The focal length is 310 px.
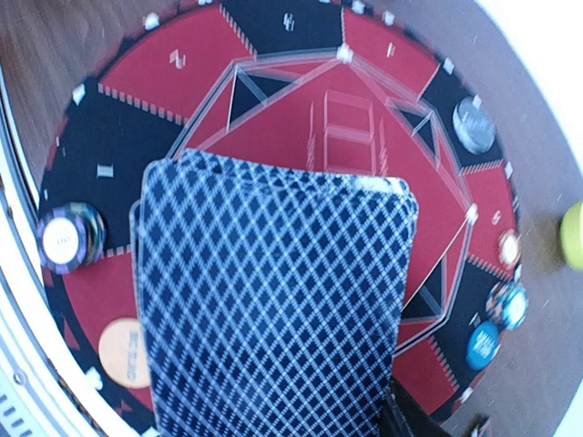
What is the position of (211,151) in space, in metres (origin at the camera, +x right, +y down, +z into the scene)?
(-0.062, -0.047, 0.220)

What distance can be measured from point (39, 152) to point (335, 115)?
0.249 m

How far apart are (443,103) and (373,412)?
1.078 feet

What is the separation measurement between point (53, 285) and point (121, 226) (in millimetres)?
69

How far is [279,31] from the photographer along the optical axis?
25.9 cm

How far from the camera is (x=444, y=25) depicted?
13.69 inches

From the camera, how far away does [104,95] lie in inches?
7.94

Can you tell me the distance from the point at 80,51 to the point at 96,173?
124 millimetres

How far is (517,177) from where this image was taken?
0.329 m

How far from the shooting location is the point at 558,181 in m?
0.371

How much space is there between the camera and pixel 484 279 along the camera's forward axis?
0.276 m

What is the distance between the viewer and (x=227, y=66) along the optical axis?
23.6cm

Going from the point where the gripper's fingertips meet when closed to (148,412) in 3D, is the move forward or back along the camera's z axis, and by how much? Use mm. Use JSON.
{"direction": "forward", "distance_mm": 78}

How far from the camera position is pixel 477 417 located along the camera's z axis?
9.87 inches

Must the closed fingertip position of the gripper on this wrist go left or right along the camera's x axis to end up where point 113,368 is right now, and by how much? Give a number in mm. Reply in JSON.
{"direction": "left", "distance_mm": 125}

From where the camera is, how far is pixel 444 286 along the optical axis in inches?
10.19

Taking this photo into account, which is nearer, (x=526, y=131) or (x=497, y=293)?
(x=497, y=293)

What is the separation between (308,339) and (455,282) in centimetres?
25.5

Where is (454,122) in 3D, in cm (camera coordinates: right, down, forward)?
(17.5, -10.3, 30.2)

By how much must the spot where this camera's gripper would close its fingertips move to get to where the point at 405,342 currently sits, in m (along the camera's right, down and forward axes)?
(0.092, 0.054, 0.146)

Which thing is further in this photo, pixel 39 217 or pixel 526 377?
pixel 526 377

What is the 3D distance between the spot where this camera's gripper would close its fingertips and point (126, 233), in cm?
16.0

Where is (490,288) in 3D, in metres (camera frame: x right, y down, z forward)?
(0.206, 0.077, 0.277)

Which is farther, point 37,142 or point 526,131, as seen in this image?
point 526,131

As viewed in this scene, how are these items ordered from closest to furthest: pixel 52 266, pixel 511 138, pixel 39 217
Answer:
pixel 52 266, pixel 39 217, pixel 511 138

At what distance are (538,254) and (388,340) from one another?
0.391 meters

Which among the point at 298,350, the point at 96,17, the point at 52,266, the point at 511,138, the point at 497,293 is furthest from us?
the point at 511,138
